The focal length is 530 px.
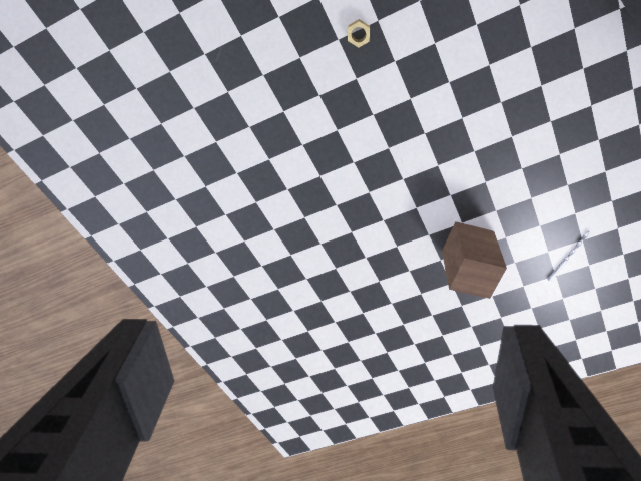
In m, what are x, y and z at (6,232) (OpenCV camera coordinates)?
(-0.722, -0.017, 1.284)

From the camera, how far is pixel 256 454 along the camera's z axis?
173.8 cm

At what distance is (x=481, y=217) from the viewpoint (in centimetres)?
38.6

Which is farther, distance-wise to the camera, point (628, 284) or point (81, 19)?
point (628, 284)

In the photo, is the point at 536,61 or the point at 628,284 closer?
the point at 536,61

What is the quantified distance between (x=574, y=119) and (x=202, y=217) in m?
0.27

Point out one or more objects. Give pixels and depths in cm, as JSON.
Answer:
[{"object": "nut", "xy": [355, 40], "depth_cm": 31.7}, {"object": "block", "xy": [473, 261], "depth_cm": 35.3}]

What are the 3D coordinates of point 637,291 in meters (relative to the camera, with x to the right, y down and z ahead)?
(0.258, 0.041, 0.414)

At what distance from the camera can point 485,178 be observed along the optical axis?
0.37m

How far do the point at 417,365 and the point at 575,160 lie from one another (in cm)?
22.8

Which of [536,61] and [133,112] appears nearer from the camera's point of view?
[536,61]

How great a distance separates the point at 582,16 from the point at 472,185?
0.12m

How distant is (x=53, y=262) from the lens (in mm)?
1325

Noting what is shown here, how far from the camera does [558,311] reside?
0.43 m

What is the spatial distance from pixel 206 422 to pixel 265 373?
1269mm

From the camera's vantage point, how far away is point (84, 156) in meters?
0.38

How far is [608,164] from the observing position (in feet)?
1.16

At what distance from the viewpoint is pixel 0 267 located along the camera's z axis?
4.416ft
